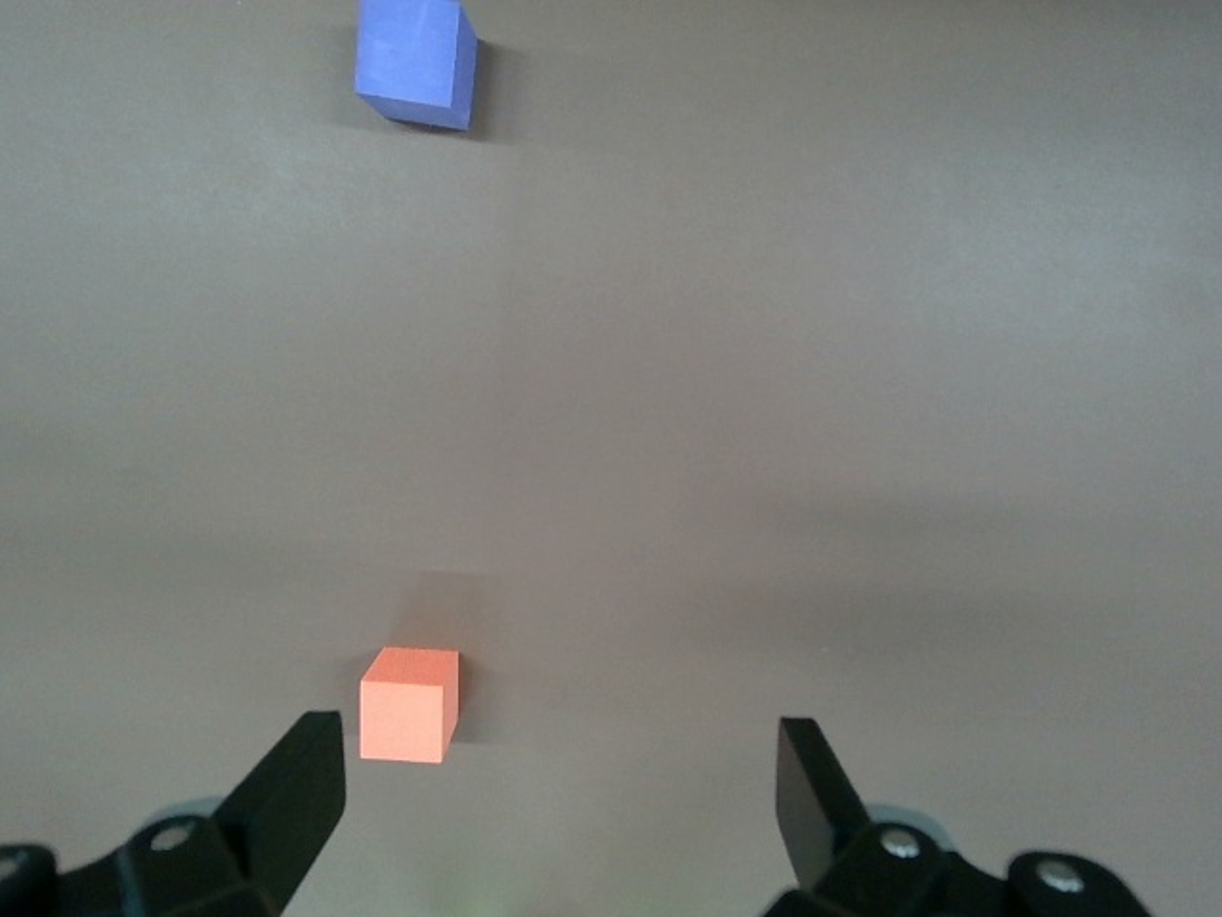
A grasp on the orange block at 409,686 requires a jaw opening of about 70 mm.
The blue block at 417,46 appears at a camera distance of 446 mm.
